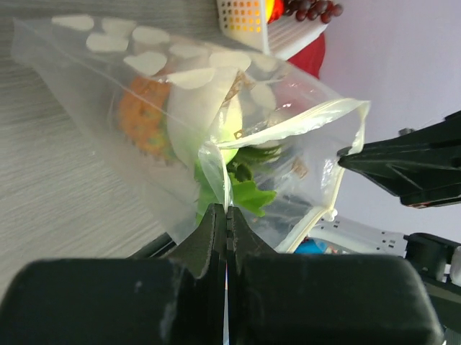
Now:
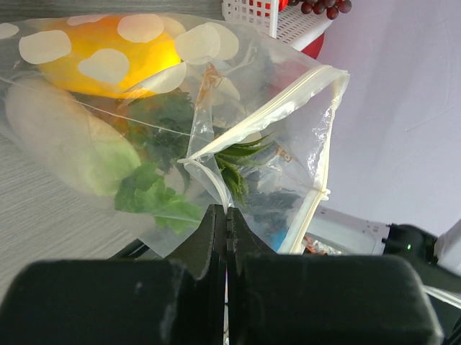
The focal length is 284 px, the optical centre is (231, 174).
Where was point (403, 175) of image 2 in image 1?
hidden
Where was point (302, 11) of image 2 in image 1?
[296, 19]
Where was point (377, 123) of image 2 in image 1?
[389, 124]
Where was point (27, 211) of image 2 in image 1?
[47, 206]
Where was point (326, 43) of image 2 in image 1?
[329, 52]
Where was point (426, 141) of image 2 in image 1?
hidden
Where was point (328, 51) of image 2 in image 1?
[332, 59]
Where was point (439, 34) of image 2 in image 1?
[440, 28]
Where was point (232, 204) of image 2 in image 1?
moved
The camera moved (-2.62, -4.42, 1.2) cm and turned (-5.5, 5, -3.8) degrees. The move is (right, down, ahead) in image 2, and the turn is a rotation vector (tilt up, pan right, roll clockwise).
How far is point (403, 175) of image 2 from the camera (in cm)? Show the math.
Same point in image 1: hidden, so can't triangulate
Depth by eye ≈ 77.1 cm
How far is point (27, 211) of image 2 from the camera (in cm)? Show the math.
Same point in image 1: (47, 206)
Lens distortion: small
Corrected for the turn = (47, 206) rotated by (5.5, -5, 3.8) degrees = (10, 166)
Disparity in y = 166 - 211 = -45 px
Pixels from centre = 166 - 174 = -8 px
Depth = (focal length · move down - pixels from centre · move ahead) / disparity = (284 · (-4.42) - (-8) · 1.2) / (-45) = (-1255.28 - (-9.6)) / (-45) = -1245.68 / (-45) = 27.7 cm
